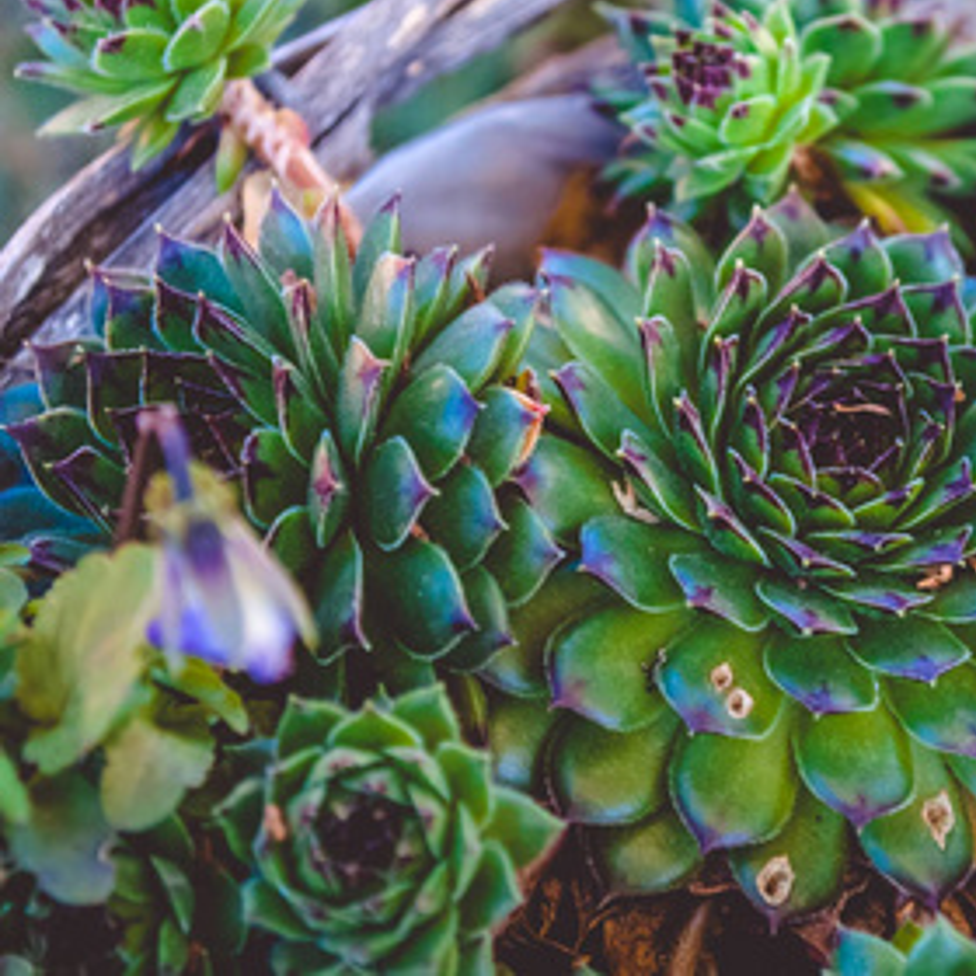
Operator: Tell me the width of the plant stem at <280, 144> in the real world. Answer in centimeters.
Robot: 0.9 centimetres
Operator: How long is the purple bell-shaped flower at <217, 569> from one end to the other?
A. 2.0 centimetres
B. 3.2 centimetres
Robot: B. 3.2 centimetres
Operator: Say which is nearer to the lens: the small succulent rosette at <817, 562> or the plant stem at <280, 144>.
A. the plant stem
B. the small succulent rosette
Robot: B. the small succulent rosette
